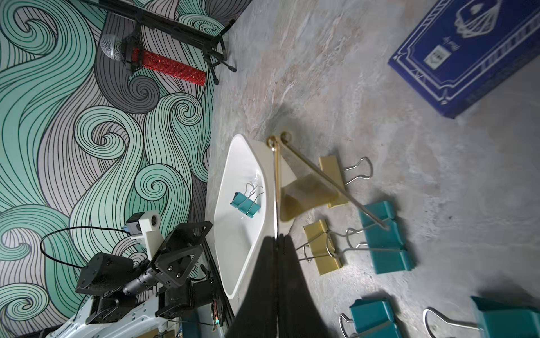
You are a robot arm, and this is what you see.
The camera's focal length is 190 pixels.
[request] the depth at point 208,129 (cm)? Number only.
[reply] 78.5
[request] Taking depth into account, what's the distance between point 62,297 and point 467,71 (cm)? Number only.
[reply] 103.3
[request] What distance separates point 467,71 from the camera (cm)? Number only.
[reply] 11.1
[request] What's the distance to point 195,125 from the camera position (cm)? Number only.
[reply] 76.3
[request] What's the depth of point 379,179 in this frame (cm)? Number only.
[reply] 16.1
